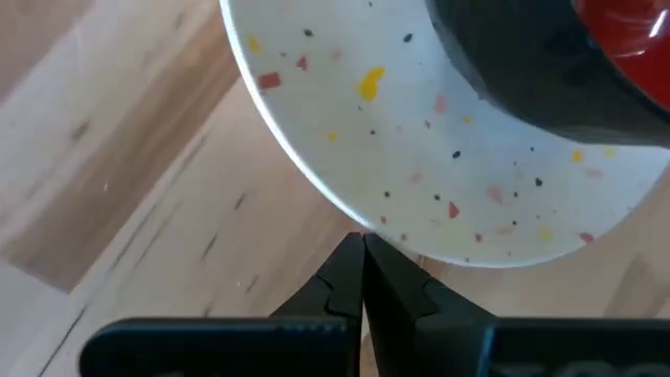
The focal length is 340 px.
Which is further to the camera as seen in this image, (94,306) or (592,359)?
(94,306)

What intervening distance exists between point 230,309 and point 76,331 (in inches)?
1.74

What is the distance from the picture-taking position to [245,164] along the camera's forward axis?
0.363ft

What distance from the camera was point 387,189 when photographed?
0.108 m

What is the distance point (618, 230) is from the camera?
0.509ft

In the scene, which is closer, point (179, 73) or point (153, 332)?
point (153, 332)

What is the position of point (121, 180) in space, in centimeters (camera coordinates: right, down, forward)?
(-6.5, -0.3, 10.2)

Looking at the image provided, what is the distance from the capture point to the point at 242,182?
11.1cm

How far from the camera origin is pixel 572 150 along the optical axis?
0.128 metres

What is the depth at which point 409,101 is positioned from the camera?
115 millimetres

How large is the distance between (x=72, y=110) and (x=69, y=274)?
0.048 m

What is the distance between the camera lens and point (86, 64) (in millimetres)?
98

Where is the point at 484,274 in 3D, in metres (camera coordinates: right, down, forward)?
(0.060, 0.034, 0.137)

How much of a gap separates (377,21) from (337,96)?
0.101 ft

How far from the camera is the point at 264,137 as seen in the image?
0.112m

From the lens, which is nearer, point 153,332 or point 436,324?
point 153,332

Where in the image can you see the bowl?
(586, 52)

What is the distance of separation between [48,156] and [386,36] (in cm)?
11.0
